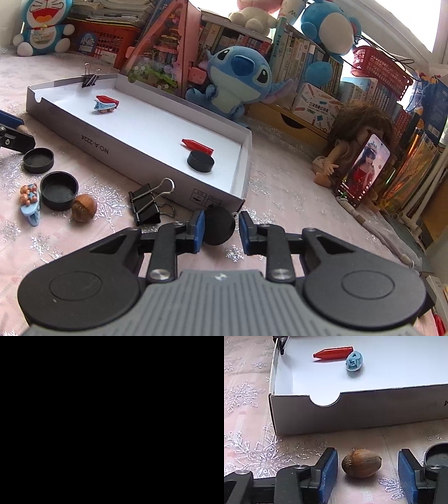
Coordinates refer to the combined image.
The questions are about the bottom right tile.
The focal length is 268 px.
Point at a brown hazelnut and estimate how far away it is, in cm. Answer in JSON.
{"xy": [362, 463], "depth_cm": 15.3}
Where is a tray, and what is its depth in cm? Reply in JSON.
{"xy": [407, 409], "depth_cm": 19.6}
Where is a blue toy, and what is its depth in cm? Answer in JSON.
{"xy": [354, 361], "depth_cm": 26.5}
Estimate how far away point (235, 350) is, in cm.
31.2
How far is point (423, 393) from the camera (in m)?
0.191
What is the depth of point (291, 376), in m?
0.253
